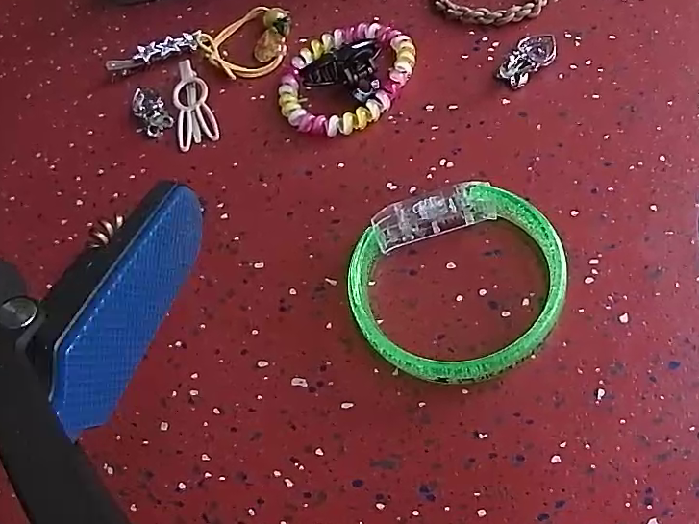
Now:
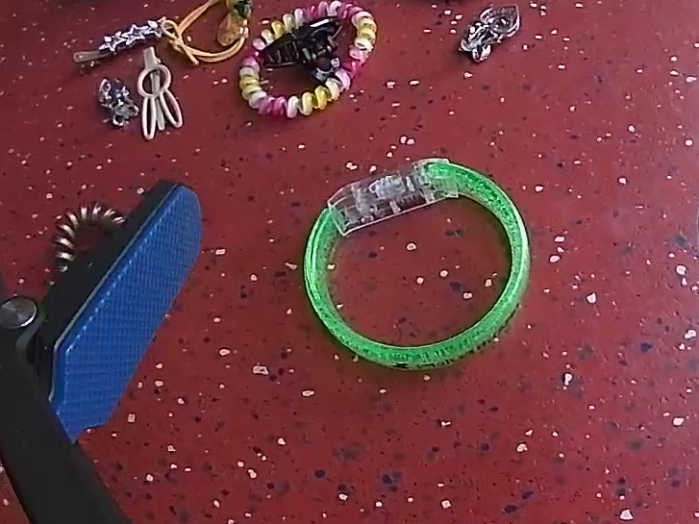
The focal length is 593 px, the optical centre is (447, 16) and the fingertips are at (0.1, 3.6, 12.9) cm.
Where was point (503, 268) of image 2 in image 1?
[541, 289]
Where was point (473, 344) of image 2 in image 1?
[512, 360]
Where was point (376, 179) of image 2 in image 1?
[419, 200]
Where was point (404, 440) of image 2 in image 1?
[441, 451]
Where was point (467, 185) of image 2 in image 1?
[507, 207]
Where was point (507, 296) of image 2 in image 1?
[545, 315]
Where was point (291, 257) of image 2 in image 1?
[331, 272]
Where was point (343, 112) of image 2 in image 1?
[383, 133]
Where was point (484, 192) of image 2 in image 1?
[523, 215]
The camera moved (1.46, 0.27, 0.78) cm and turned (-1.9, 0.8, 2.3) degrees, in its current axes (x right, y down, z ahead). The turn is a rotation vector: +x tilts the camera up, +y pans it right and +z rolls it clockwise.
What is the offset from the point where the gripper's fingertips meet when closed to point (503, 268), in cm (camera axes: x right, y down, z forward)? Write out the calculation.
Same point in image 1: (541, 289)
Lens distortion: too large to triangulate
Estimated depth ≈ 18.6 cm
Right of the camera ≈ 1.9 cm
Down from the camera ≈ 8.5 cm
Offset = (right, down, depth) - fingertips = (1.9, 8.5, 18.6) - (0.1, 3.6, 12.9) = (1.8, 4.9, 5.7) cm
Is that point where the fingertips would close? no
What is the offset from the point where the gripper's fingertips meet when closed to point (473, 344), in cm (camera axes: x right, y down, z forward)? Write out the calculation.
Same point in image 1: (512, 360)
Lens distortion: too large to triangulate
Estimated depth ≈ 15.6 cm
Right of the camera ≈ 0.8 cm
Down from the camera ≈ 9.7 cm
Offset = (right, down, depth) - fingertips = (0.8, 9.7, 15.6) - (0.1, 3.6, 12.9) = (0.7, 6.1, 2.7) cm
Is that point where the fingertips would close? no
